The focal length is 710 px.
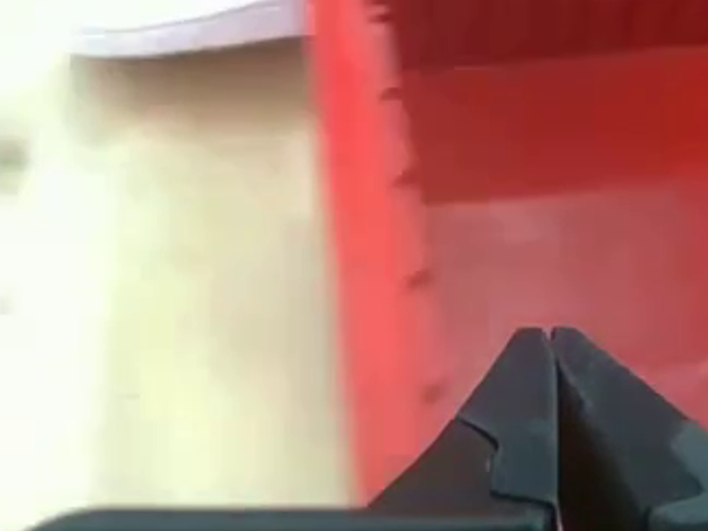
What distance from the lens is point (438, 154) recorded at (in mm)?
436

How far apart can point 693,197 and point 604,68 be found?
0.356ft

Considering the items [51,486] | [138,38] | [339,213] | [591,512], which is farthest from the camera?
[138,38]

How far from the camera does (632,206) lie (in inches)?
16.28

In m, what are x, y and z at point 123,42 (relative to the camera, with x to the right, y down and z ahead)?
(-0.130, -0.129, 0.438)

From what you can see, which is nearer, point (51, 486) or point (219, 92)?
point (51, 486)

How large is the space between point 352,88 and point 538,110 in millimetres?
256

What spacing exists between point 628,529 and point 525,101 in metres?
0.415

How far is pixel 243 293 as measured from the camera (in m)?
0.415

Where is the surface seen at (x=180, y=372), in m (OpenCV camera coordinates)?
(-0.088, 0.056, 0.397)

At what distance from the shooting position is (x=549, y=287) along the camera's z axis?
39.6cm

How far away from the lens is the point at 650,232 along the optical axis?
1.332 feet

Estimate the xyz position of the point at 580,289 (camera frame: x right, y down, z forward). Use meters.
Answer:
(0.130, 0.014, 0.394)

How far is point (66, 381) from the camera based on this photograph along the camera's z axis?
1.301ft

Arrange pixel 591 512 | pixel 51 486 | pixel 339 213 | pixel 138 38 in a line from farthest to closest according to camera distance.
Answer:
pixel 138 38
pixel 51 486
pixel 339 213
pixel 591 512

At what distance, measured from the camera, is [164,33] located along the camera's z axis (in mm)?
430

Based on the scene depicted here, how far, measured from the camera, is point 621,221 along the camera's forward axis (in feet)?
1.345

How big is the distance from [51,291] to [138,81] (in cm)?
14.6

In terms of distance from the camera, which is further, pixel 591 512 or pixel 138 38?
pixel 138 38

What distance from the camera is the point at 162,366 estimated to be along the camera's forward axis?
0.398m

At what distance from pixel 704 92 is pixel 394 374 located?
371 mm

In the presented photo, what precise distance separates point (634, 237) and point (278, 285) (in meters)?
0.210

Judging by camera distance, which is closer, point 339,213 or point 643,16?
point 339,213
